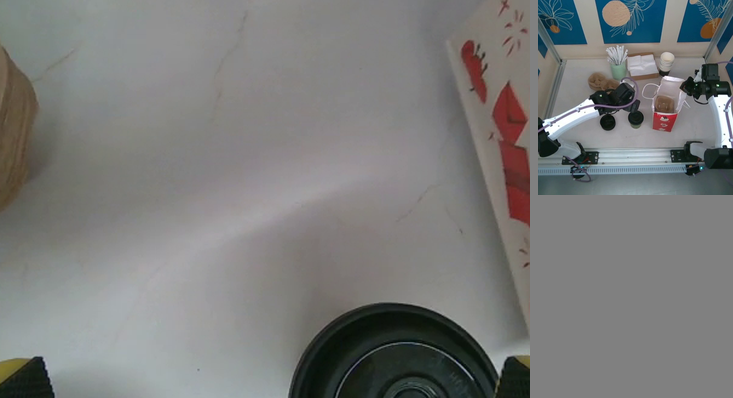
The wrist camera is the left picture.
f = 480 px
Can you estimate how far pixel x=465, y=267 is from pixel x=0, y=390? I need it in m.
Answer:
0.293 metres
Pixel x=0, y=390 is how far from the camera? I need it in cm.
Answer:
7.8 centimetres
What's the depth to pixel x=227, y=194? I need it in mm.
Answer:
318 millimetres
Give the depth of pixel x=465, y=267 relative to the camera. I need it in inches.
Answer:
12.3 inches
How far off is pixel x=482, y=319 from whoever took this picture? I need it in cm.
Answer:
30.6 centimetres
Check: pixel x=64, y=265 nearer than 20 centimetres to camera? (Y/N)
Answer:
N
